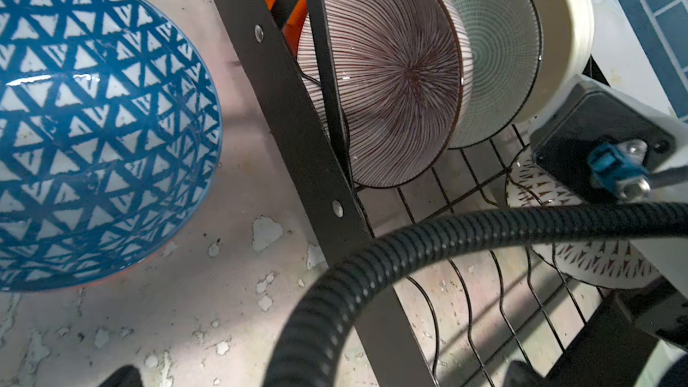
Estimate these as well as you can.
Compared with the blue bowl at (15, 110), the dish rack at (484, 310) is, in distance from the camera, farther.
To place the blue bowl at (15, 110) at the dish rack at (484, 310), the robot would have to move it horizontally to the right in the image.
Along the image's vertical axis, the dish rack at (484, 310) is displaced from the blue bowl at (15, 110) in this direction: down.
